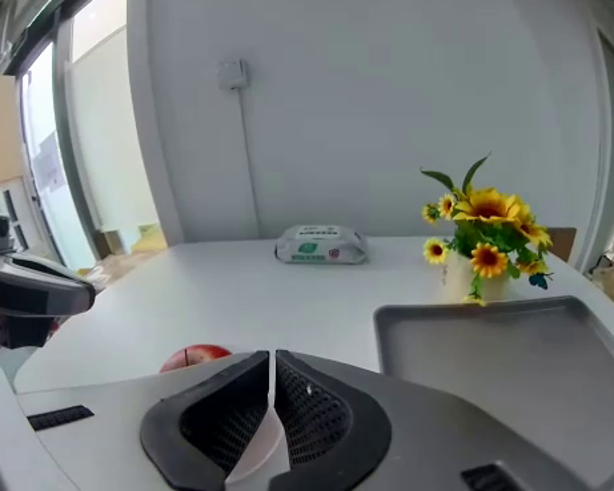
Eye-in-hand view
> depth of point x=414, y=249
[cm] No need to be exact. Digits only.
46
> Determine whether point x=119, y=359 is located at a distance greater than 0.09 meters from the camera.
Yes.
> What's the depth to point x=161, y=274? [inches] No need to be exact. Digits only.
16
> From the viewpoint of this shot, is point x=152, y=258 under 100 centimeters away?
Yes.
